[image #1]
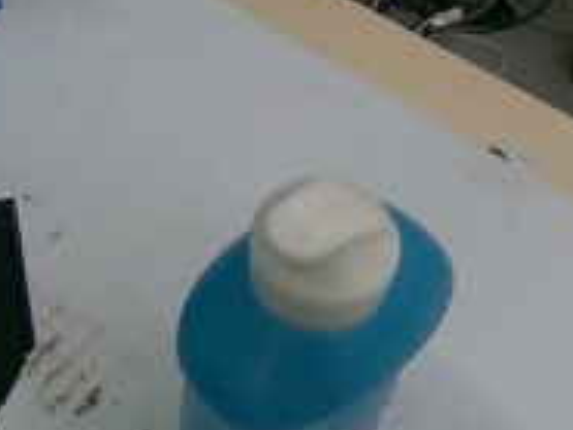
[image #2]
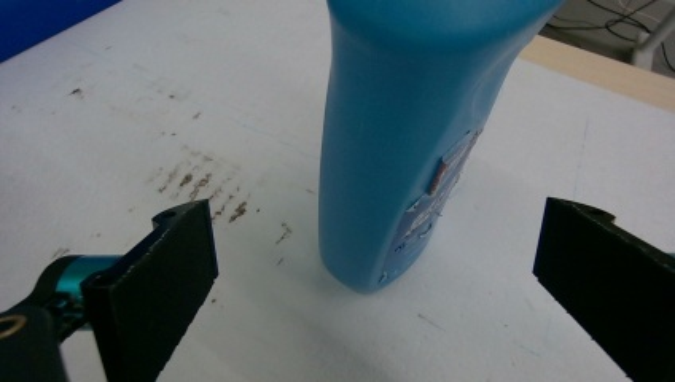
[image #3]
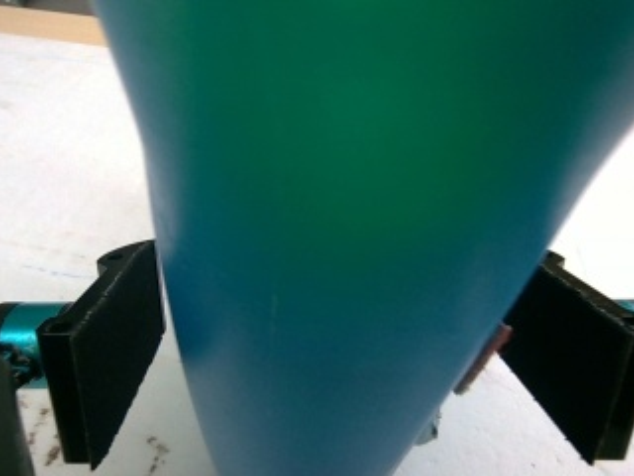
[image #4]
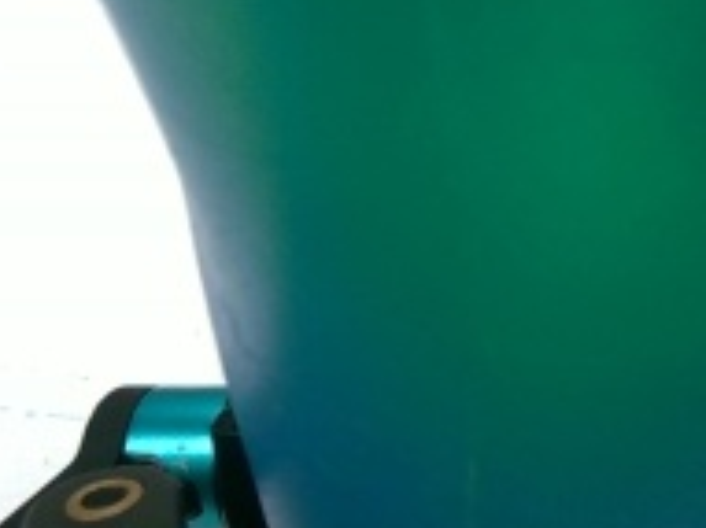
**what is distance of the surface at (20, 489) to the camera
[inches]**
7.3 inches

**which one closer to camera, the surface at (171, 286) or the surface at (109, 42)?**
the surface at (171, 286)

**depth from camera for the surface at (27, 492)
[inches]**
7.3 inches

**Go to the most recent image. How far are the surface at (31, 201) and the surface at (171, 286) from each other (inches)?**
2.4 inches

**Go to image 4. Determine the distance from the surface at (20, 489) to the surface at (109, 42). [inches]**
7.3 inches

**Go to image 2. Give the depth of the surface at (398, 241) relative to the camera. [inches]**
5.6 inches

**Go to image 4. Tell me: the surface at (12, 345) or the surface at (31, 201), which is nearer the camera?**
the surface at (12, 345)

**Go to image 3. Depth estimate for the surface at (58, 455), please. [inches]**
5.3 inches

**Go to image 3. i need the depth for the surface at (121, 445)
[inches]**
5.5 inches

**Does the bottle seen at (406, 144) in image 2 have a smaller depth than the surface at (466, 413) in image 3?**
yep

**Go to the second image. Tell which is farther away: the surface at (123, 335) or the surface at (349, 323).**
the surface at (349, 323)

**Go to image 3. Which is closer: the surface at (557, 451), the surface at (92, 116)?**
the surface at (557, 451)

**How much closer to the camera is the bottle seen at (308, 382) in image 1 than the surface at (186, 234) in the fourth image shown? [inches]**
3.4 inches

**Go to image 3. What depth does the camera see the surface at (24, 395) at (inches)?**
5.7 inches

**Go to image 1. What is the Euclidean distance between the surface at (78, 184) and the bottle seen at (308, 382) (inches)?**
10.4 inches

